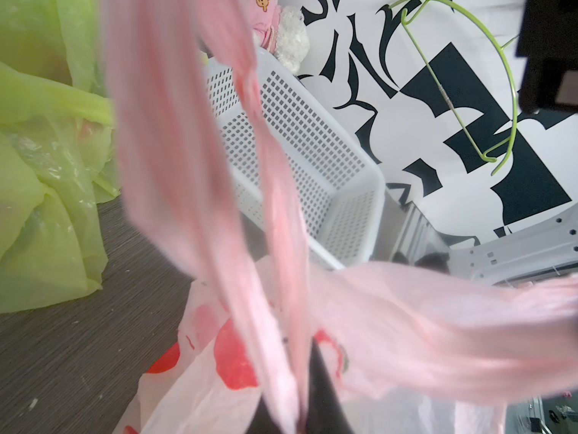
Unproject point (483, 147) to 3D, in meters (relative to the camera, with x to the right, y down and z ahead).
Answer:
(0.463, -0.155, 0.597)

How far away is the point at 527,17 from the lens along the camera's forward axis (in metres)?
0.074

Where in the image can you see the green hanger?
(444, 91)

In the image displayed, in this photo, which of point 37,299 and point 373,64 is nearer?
point 37,299

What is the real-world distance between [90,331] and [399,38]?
2.450 ft

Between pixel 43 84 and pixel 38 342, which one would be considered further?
pixel 38 342

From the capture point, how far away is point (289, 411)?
0.199ft

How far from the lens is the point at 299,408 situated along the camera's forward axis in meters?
0.062

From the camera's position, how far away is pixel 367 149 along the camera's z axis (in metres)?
0.756

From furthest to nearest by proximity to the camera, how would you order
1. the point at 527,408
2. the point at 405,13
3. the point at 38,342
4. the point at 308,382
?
the point at 527,408 → the point at 405,13 → the point at 38,342 → the point at 308,382

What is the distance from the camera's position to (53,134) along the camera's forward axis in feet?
0.610

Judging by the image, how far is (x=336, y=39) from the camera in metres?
0.657

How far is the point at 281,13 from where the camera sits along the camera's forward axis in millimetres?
599

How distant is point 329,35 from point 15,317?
30.23 inches

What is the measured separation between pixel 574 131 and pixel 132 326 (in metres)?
0.825

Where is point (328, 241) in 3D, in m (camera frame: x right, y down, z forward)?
(0.072, 0.041, 0.461)

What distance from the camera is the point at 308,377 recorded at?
0.069 m

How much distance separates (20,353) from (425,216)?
844mm

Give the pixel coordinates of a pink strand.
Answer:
[277, 265]
